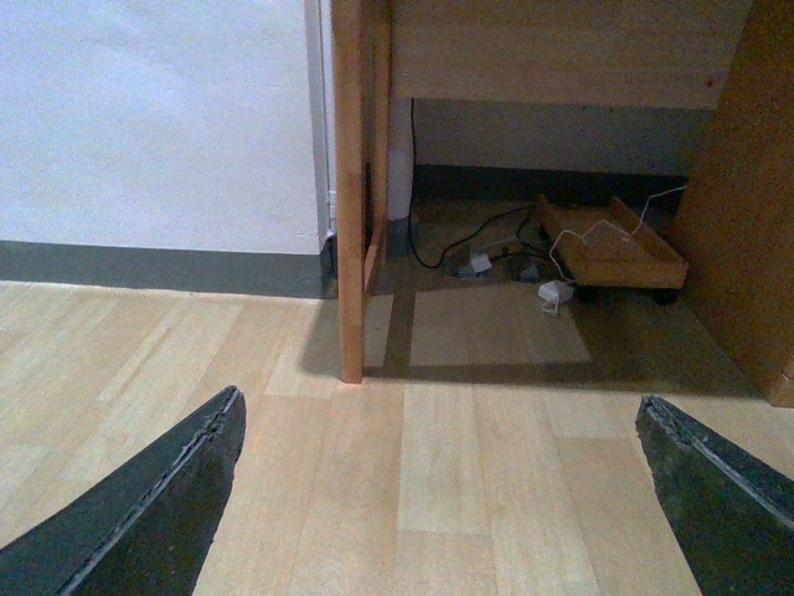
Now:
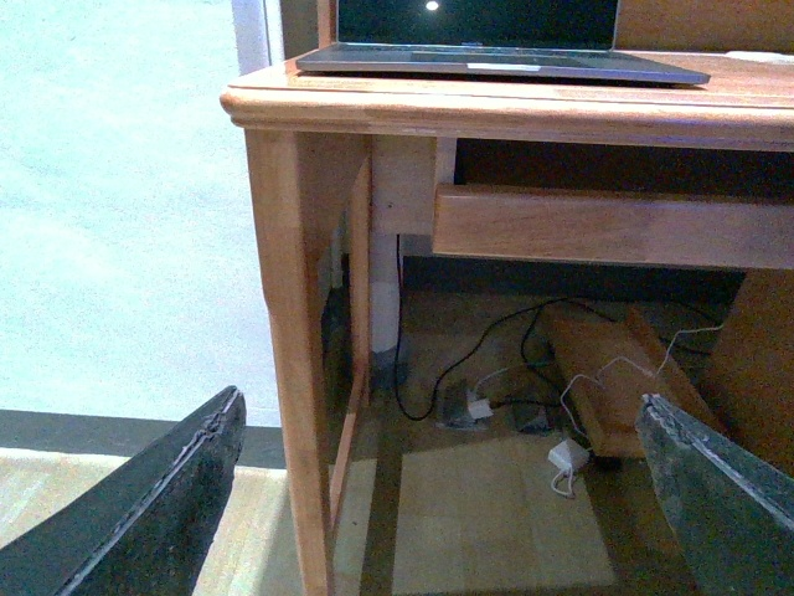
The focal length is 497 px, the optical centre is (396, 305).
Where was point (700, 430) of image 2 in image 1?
on the gripper
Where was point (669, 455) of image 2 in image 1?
on the gripper
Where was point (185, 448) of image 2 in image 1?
on the gripper
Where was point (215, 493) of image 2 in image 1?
on the gripper
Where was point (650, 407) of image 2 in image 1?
on the gripper
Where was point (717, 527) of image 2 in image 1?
on the gripper
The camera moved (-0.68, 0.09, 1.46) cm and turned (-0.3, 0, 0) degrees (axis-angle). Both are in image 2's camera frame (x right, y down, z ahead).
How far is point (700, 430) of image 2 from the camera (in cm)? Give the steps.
Match in image 1: it moves with the camera, so can't triangulate
Estimated depth ≈ 8.6 cm
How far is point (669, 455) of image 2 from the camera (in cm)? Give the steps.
Match in image 1: it moves with the camera, so can't triangulate
Estimated depth ≈ 9.0 cm
